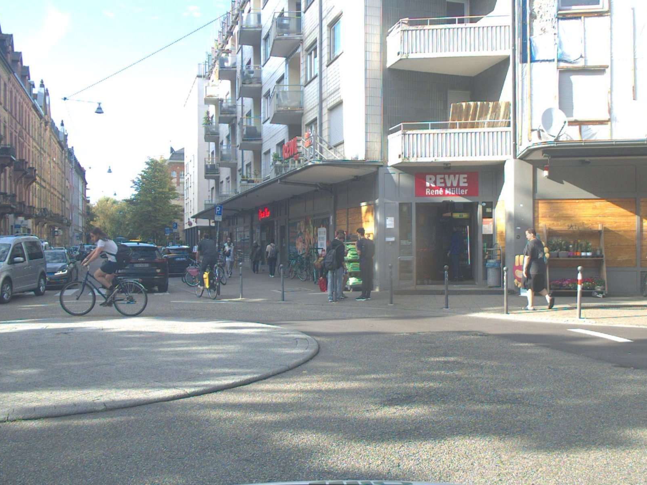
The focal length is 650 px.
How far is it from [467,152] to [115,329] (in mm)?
11080

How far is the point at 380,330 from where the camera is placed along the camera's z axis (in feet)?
35.8

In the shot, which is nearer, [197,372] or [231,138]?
[197,372]

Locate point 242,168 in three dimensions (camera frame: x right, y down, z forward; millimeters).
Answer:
(-4921, -4276, 39571)

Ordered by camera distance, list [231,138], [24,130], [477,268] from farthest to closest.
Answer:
[24,130]
[231,138]
[477,268]

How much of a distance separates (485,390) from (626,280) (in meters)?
12.3

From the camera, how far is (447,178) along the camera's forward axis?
61.8 ft

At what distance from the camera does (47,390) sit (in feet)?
20.9

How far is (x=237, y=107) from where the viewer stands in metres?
40.8

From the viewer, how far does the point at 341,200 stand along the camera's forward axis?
2257 centimetres

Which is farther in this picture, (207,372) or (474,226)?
(474,226)

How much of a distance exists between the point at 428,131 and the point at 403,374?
11773mm

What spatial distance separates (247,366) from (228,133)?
3853cm

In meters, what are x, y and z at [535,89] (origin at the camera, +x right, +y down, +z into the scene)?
(5.72, -3.93, 17.55)

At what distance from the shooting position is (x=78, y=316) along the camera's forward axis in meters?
13.5

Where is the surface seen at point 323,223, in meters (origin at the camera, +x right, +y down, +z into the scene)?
(0.01, -0.68, 24.78)

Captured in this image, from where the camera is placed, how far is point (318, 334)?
1052 cm

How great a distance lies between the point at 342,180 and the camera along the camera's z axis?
21973 millimetres

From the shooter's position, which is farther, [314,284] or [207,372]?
[314,284]

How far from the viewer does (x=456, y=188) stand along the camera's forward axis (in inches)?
739

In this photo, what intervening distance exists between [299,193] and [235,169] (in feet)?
54.5

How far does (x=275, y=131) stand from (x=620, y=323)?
21.1m

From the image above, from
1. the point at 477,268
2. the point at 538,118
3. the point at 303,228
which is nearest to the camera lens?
the point at 538,118
